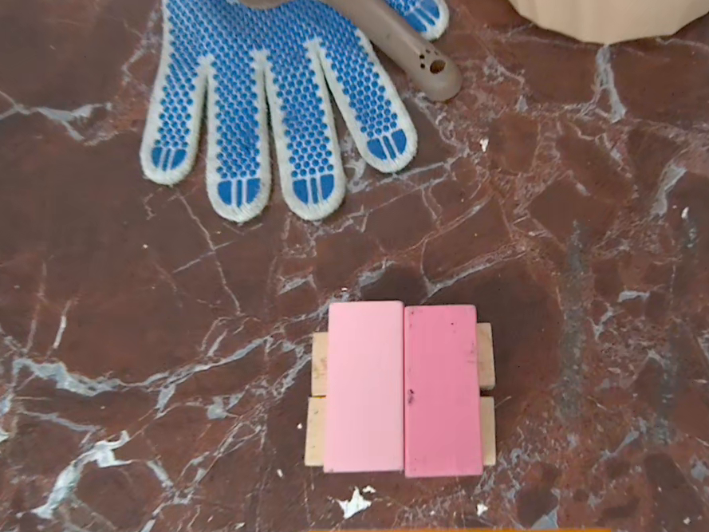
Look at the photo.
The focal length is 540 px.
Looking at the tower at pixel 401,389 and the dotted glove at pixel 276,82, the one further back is the dotted glove.
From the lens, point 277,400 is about 24 cm away.
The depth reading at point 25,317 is 27 cm.
